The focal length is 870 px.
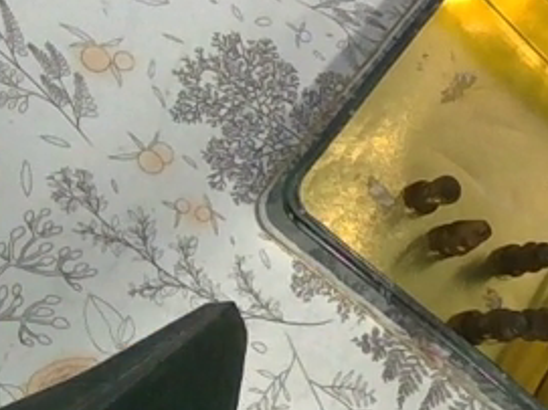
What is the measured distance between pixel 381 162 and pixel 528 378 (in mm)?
131

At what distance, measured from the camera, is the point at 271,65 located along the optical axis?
0.413 metres

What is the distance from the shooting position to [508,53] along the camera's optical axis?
0.445 meters

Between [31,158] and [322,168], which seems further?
[322,168]

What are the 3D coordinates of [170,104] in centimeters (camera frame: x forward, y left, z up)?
(39.8, 4.1, 4.3)

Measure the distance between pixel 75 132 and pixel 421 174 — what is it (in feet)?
0.503

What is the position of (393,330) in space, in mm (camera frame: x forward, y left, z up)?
(410, -56, -59)

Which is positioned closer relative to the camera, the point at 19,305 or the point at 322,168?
the point at 19,305

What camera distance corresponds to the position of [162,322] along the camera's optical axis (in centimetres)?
38.4

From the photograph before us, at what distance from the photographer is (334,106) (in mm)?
419

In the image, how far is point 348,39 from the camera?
0.425m

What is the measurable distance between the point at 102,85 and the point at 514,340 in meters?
0.222

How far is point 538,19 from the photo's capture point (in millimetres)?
428

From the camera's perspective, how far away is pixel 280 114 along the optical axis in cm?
41.0

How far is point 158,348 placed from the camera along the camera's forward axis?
127 millimetres

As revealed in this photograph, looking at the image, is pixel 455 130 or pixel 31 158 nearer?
pixel 31 158

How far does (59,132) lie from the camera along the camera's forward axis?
0.384 meters

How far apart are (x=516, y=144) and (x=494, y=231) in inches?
1.91

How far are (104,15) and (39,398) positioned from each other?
30.5cm

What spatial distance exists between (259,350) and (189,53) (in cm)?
13.3

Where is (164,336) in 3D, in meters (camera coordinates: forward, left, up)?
(0.135, 0.015, -0.019)
